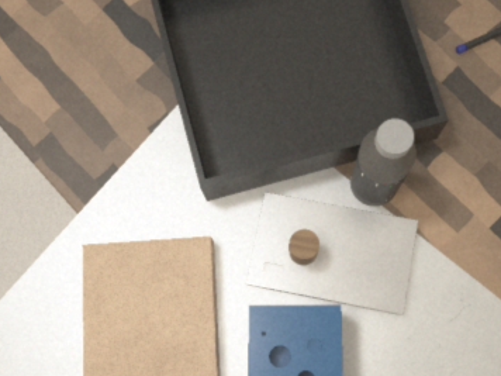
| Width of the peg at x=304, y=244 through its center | 29 millimeters |
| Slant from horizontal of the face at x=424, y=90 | 88° |
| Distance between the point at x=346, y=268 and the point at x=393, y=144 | 153 millimeters |
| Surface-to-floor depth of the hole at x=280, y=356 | 19 millimeters |
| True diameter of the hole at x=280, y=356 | 20 millimeters |
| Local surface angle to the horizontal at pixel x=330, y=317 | 0° |
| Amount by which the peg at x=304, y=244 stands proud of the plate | 36 millimeters |
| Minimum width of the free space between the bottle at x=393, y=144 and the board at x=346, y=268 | 8 millimeters |
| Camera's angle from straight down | 16° |
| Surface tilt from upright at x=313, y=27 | 90° |
